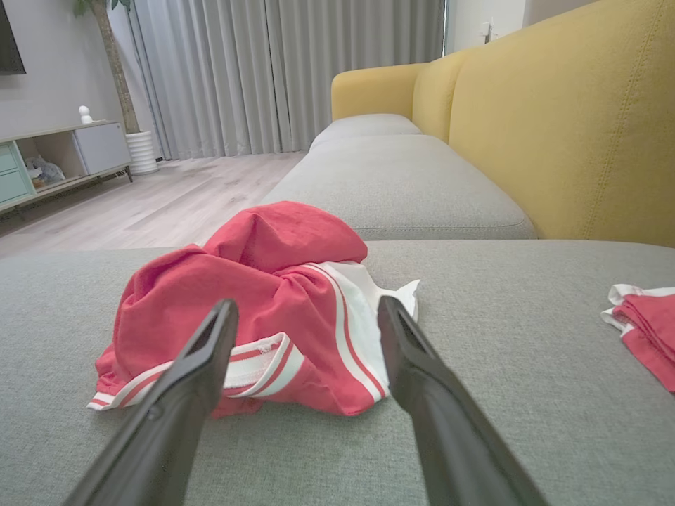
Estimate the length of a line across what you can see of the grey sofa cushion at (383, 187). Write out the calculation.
Real size ~ 49.9 cm
Endpoints: (274, 188), (495, 186)
Apparent size = sqrt((495 - 274)**2 + (188 - 186)**2) = 221 px
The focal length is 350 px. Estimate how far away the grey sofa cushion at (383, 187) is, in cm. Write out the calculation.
Distance from the camera = focal length * real size / apparent size = 350 * 49.9 / 221 = 79.0 cm
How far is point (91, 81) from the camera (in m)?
2.907
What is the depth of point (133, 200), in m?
2.361
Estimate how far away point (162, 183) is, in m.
2.791
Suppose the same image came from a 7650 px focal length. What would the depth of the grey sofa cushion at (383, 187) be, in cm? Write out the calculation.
Distance from the camera = focal length * real size / apparent size = 7650 * 49.9 / 221 = 1727.3 cm
